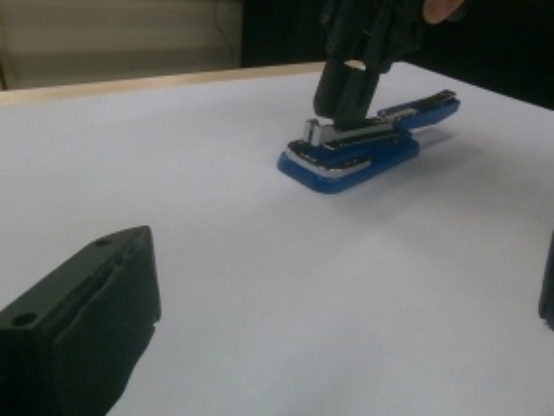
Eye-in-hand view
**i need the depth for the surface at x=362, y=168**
31.3 centimetres

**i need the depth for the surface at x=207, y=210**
26.4 centimetres

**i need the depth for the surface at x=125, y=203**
26.2 centimetres

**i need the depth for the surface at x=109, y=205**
26.0 centimetres

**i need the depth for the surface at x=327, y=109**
30.8 centimetres

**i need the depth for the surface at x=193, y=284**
20.9 centimetres

